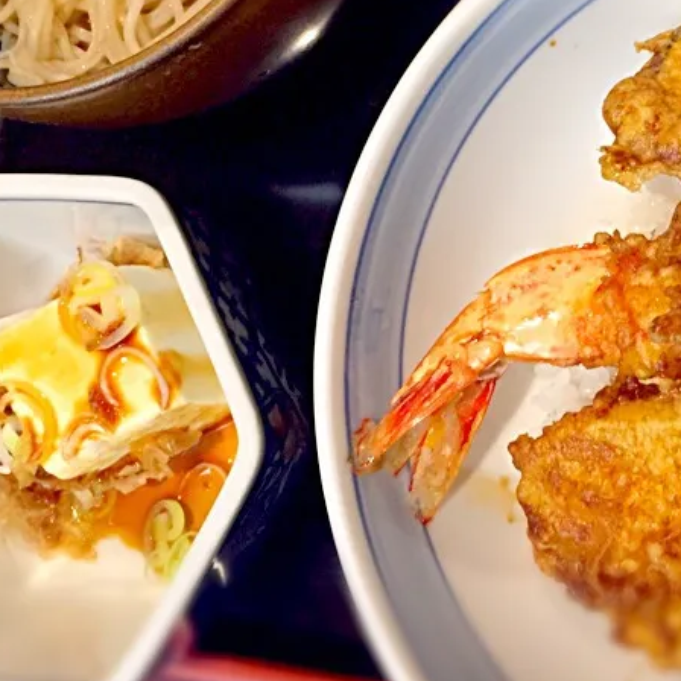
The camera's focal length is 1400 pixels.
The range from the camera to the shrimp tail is 9.2 inches.
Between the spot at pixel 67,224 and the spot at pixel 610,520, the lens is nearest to the spot at pixel 610,520.
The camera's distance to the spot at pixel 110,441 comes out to 9.6 inches.
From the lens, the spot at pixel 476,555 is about 9.2 inches away.
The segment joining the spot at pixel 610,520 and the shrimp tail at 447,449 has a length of 1.2 inches.
